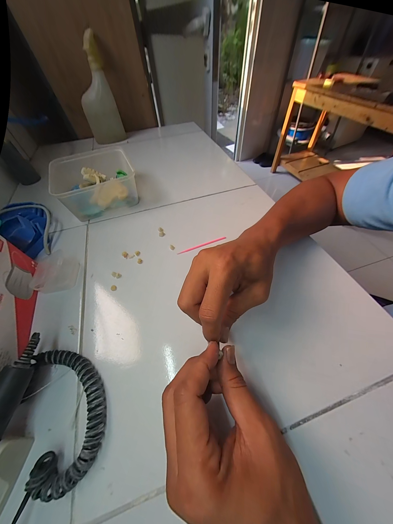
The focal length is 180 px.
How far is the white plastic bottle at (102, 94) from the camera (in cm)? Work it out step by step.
Opposite edges: (84, 31), (120, 141)
Physical span ≈ 36.1 cm
Span in the image = √((120 − 84)² + (141 − 31)²) = 116 px
Distance from the camera = focal length × physical span ÷ span in the image = 180 × 36.1 ÷ 116 = 56.0 cm
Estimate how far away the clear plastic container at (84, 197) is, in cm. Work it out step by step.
Opposite edges: (50, 193), (135, 172)
Physical span ≈ 20.0 cm
Span in the image = √((135 − 50)² + (193 − 172)²) = 88 px
Distance from the camera = focal length × physical span ÷ span in the image = 180 × 20.0 ÷ 88 = 40.9 cm
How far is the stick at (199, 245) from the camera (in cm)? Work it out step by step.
Opposite edges: (177, 254), (226, 237)
Physical span ≈ 9.3 cm
Span in the image = √((226 − 177)² + (254 − 237)²) = 52 px
Distance from the camera = focal length × physical span ÷ span in the image = 180 × 9.3 ÷ 52 = 32.2 cm
